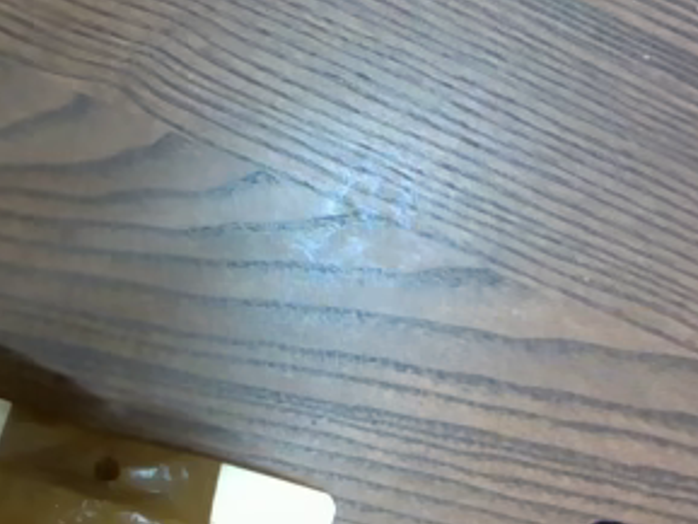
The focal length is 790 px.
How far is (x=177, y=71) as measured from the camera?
0.243m

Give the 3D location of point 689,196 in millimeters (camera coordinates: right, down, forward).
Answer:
(112, -22, 290)

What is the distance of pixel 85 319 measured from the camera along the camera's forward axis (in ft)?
0.791

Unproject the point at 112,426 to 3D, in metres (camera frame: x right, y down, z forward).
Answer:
(-0.077, 0.054, 0.246)

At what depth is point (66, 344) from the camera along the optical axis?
0.788ft

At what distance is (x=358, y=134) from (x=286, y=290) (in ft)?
0.183

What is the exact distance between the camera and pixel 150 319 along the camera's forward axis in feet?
0.809

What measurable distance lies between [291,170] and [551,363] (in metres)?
0.111

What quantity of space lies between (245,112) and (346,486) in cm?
12.9

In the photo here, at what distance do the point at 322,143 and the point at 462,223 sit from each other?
54mm

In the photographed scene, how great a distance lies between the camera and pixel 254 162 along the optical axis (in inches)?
9.90

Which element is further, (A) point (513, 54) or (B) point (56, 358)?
(A) point (513, 54)

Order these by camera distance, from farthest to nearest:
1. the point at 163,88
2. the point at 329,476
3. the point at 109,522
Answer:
1. the point at 329,476
2. the point at 163,88
3. the point at 109,522

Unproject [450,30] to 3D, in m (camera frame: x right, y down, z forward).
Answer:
(0.031, -0.074, 0.265)

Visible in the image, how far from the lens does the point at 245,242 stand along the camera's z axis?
253 mm

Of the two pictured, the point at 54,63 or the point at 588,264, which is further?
the point at 588,264

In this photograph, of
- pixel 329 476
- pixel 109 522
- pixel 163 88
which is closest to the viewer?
pixel 109 522

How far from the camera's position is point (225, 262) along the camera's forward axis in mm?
251

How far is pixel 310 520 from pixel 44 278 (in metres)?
0.117

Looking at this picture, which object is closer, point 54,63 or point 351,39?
point 54,63

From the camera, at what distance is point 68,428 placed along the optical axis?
0.748ft

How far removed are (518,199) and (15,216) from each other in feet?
0.537

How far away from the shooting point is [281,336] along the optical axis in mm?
258
